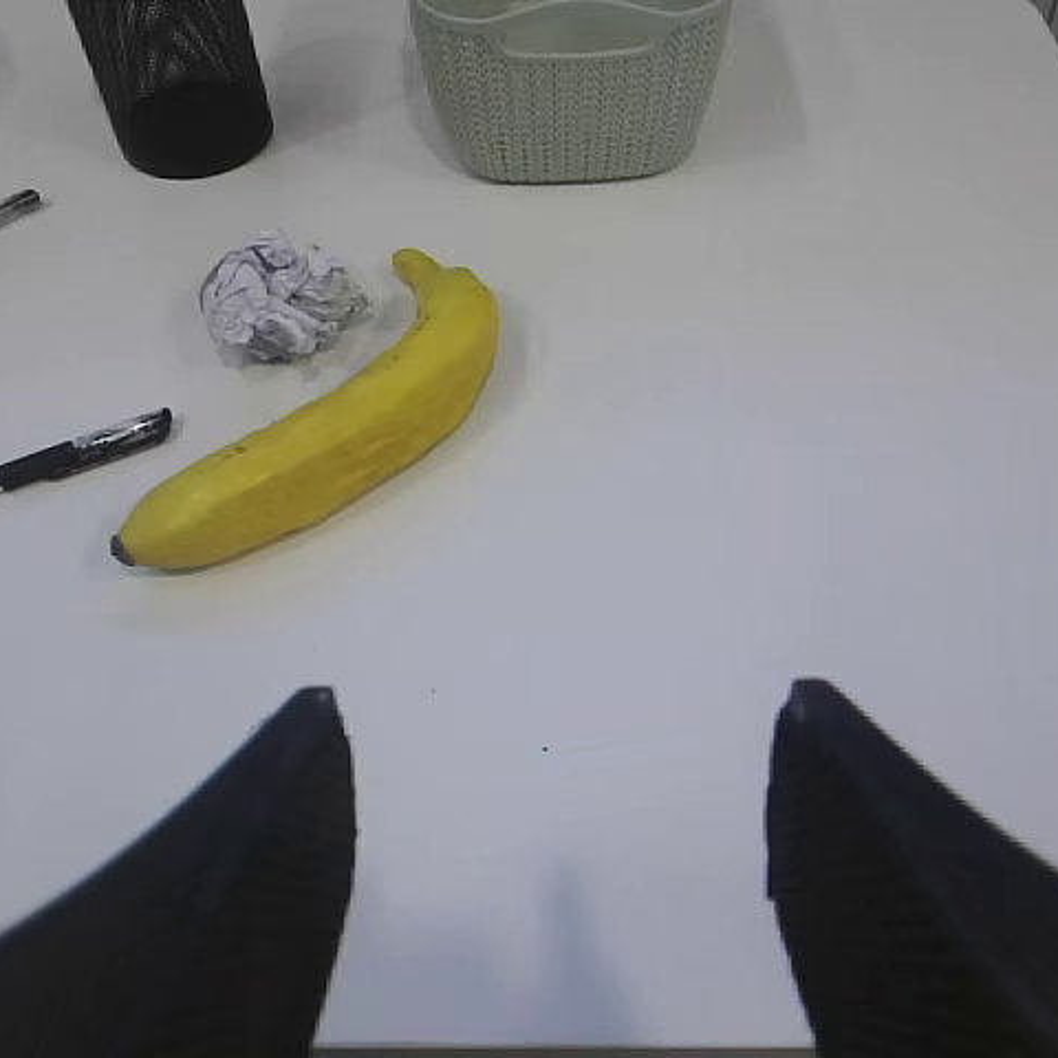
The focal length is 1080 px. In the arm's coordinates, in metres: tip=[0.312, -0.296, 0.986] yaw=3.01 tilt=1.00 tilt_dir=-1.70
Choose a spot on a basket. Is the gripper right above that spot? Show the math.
Basket: at (552, 89)
Going straight down, the gripper lands at: (545, 1004)
Gap right in the picture ≈ 0.007 m
Gap up in the picture ≈ 0.377 m
Picture right, in the arm's axes = (cos(yaw), sin(yaw)) = (cos(3.01), sin(3.01)) = (-0.991, 0.131)
Picture up, in the arm's axes = (-sin(yaw), cos(yaw)) = (-0.131, -0.991)
Move = gap right × picture right + gap up × picture up = 0.007 × (-0.991, 0.131) + 0.377 × (-0.131, -0.991) = (-0.056, -0.373) m
New position = tip + move = (0.312, -0.296) + (-0.056, -0.373) = (0.256, -0.669) m
Length of the move = √((-0.056)² + (-0.373)²) = 0.377 m
Lined up (within 0.02 m)? 0.377 ≥ 0.02, so no
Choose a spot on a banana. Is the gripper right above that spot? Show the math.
Banana: at (303, 468)
Going straight down, the gripper lands at: (545, 1004)
Gap right in the picture ≈ -0.086 m
Gap up in the picture ≈ 0.176 m
Picture right, in the arm's axes = (cos(yaw), sin(yaw)) = (cos(3.01), sin(3.01)) = (-0.991, 0.131)
Picture up, in the arm's axes = (-sin(yaw), cos(yaw)) = (-0.131, -0.991)
Move = gap right × picture right + gap up × picture up = -0.086 × (-0.991, 0.131) + 0.176 × (-0.131, -0.991) = (0.062, -0.186) m
New position = tip + move = (0.312, -0.296) + (0.062, -0.186) = (0.374, -0.482) m
Length of the move = √(0.062² + (-0.186)²) = 0.196 m
Lined up (within 0.02 m)? 0.196 ≥ 0.02, so no
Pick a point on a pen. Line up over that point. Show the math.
Pen: at (91, 450)
Going straight down, the gripper lands at: (545, 1004)
Gap right in the picture ≈ -0.177 m
Gap up in the picture ≈ 0.205 m
Picture right, in the arm's axes = (cos(yaw), sin(yaw)) = (cos(3.01), sin(3.01)) = (-0.991, 0.131)
Picture up, in the arm's axes = (-sin(yaw), cos(yaw)) = (-0.131, -0.991)
Move = gap right × picture right + gap up × picture up = -0.177 × (-0.991, 0.131) + 0.205 × (-0.131, -0.991) = (0.149, -0.226) m
New position = tip + move = (0.312, -0.296) + (0.149, -0.226) = (0.461, -0.522) m
Length of the move = √(0.149² + (-0.226)²) = 0.271 m
Already lined up (within 0.02 m)? 0.271 ≥ 0.02, so no
